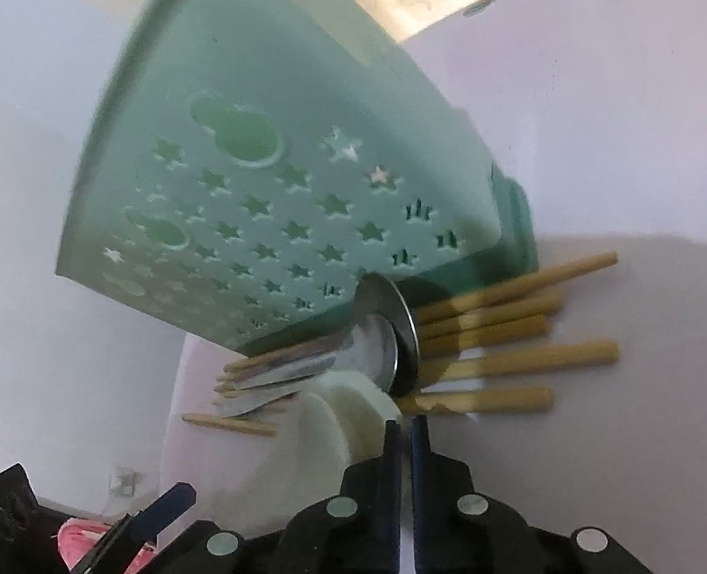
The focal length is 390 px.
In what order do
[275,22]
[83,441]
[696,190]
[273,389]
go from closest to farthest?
[275,22]
[696,190]
[273,389]
[83,441]

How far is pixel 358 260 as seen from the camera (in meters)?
0.13

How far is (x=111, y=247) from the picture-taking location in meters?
0.13

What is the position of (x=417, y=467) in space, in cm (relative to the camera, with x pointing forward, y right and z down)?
(9.0, 1.5, 4.5)

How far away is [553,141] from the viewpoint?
0.14 metres

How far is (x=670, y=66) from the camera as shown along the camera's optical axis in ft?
0.37

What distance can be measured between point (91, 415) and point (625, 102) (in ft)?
5.31

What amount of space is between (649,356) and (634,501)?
0.04 meters

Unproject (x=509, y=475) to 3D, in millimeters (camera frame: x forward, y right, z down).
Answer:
(94, 43, 52)

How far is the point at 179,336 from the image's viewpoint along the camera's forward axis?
1.50 meters

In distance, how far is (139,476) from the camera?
4.041 feet

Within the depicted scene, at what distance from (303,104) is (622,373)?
103mm

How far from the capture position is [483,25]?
0.841ft

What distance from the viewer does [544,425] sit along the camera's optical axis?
0.09 metres

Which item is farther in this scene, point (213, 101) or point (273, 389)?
point (273, 389)

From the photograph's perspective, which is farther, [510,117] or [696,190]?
[510,117]

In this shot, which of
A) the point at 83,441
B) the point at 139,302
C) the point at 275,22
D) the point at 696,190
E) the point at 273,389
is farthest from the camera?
the point at 83,441

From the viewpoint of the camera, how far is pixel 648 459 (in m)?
0.07

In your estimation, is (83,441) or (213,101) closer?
(213,101)

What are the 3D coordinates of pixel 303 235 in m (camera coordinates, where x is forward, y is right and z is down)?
(0.118, -0.015, -0.016)

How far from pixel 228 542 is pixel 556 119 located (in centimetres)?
19.5

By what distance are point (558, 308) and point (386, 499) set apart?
0.07m

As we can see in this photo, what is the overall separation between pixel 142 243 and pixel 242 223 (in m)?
0.04
